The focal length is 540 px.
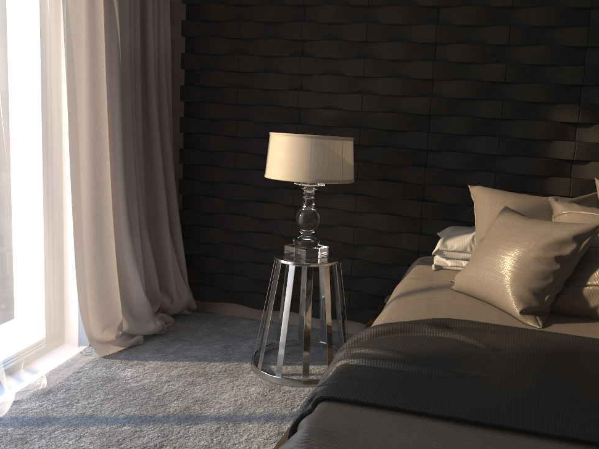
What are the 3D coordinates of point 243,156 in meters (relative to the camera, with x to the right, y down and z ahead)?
(-0.35, -0.43, 3.46)

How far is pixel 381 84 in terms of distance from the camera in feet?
10.2

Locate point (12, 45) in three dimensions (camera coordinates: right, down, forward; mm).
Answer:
(-1145, -720, 2324)

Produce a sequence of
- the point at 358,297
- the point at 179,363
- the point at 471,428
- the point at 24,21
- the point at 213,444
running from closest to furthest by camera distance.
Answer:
the point at 471,428 → the point at 213,444 → the point at 24,21 → the point at 179,363 → the point at 358,297

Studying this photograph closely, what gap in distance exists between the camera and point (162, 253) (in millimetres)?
3427

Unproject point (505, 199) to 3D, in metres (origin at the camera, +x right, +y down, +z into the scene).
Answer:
(0.95, -0.12, 2.43)

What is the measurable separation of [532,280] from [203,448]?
55.8 inches

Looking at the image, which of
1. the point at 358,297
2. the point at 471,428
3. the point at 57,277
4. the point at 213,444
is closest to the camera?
the point at 471,428

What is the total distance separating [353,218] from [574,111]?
4.55 feet

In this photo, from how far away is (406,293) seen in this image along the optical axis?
2.36 m

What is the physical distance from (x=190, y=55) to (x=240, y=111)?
477mm

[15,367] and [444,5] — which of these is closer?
[15,367]

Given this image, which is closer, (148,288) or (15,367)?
(15,367)

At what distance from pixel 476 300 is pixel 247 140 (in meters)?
1.88

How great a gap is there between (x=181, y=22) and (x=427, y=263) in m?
2.19

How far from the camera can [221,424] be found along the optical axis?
2367 mm

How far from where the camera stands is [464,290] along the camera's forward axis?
2179 mm

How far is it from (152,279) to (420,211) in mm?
1631

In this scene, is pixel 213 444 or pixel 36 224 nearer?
pixel 213 444

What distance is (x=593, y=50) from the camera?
271 cm

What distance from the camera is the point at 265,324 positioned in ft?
10.0

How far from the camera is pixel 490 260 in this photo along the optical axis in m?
2.05

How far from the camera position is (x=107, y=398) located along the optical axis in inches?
102
